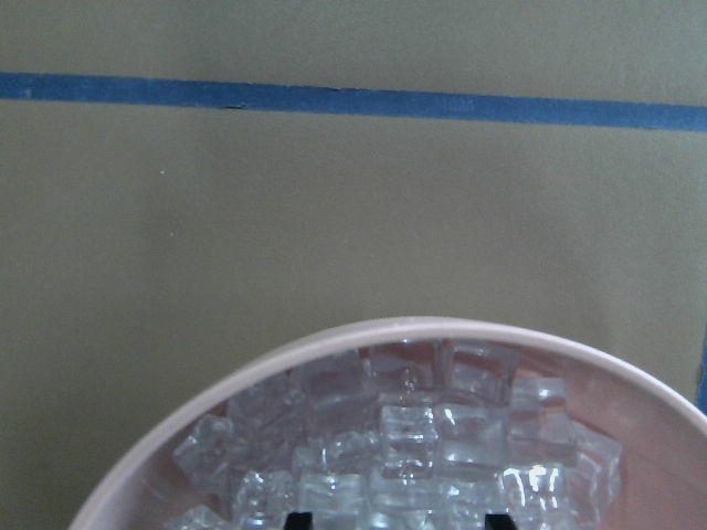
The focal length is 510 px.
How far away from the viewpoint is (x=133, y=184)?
0.667 ft

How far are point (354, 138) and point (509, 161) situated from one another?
0.212 ft

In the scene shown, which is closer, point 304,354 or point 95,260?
point 304,354

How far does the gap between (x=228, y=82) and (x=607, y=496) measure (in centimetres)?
21.0

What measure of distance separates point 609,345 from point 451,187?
0.326ft

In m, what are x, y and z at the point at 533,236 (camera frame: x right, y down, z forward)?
(0.075, -0.011, 0.215)

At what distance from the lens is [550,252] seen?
216 millimetres

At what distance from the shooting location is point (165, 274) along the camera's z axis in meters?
0.209

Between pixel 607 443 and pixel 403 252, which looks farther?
pixel 403 252

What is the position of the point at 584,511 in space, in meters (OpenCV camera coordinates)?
(0.081, 0.087, 0.179)

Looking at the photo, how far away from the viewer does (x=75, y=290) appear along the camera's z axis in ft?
0.682

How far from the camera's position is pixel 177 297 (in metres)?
0.210

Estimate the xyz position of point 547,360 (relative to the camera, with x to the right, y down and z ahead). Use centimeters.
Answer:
(6.2, 3.1, 16.5)

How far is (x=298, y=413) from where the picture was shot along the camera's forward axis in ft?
0.545

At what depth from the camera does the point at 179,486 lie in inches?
6.77

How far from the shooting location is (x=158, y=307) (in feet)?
0.690

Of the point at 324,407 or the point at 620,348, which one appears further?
the point at 620,348

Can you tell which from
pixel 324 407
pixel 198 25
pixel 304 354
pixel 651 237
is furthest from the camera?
pixel 651 237

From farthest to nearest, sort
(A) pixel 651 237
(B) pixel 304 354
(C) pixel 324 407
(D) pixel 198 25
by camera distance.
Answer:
(A) pixel 651 237, (D) pixel 198 25, (C) pixel 324 407, (B) pixel 304 354

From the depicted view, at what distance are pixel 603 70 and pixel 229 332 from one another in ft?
0.614

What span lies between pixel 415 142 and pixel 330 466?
0.127m

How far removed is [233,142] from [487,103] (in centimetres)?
10.3

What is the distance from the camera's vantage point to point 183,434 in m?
0.158
